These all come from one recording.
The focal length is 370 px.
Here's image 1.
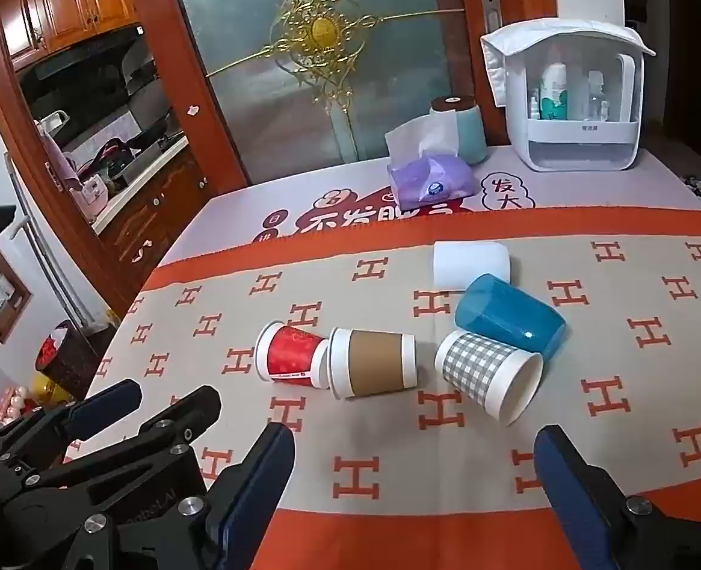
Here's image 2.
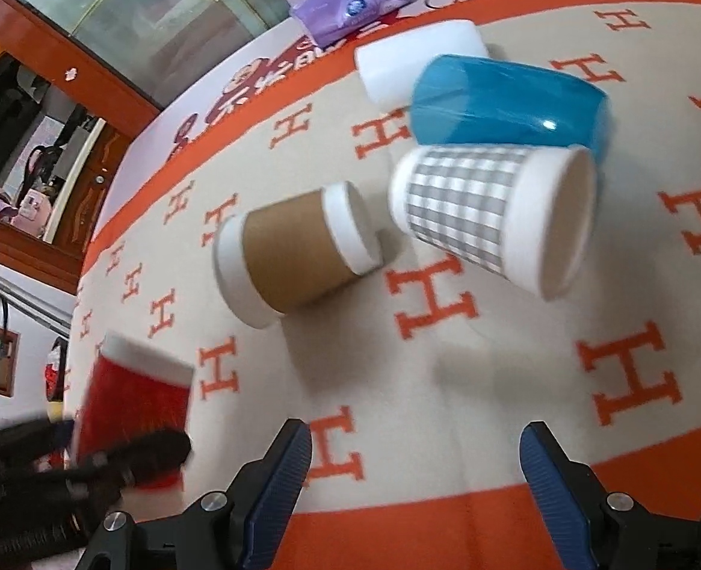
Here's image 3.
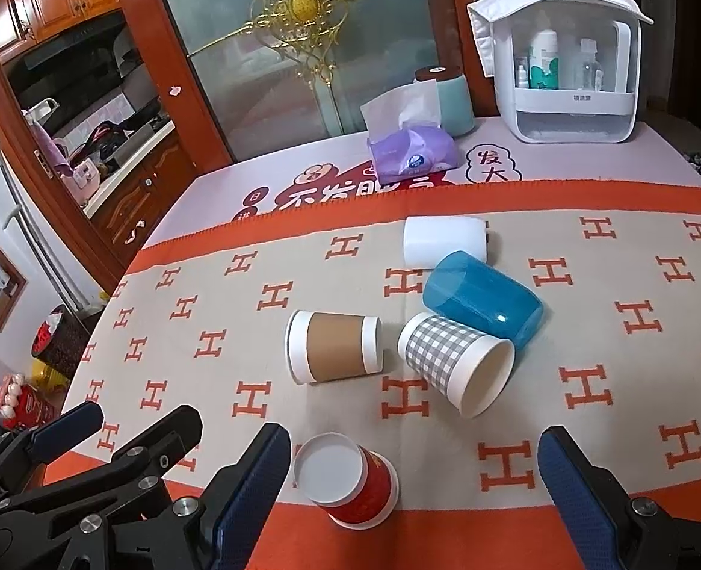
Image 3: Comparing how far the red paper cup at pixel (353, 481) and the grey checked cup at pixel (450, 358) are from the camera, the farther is the grey checked cup.
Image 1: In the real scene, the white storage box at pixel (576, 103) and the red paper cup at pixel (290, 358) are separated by 66.9 cm, point to point.
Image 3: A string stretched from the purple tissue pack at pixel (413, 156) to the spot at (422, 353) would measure 38.7 cm.
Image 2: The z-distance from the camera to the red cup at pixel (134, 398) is 14.5 cm.
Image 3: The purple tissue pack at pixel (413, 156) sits 58.0 cm from the camera.
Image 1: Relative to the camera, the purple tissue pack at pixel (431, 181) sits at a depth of 61.3 cm.
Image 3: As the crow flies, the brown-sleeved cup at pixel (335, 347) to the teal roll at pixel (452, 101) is 52.3 cm.
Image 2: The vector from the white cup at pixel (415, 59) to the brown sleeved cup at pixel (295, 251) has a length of 16.9 cm.
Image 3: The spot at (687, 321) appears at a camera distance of 28.5 cm.
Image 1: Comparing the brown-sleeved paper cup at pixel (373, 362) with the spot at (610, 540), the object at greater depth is the brown-sleeved paper cup at pixel (373, 362).
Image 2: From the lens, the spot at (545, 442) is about 9.1 cm away.
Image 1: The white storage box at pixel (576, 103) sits 55.0 cm from the camera.
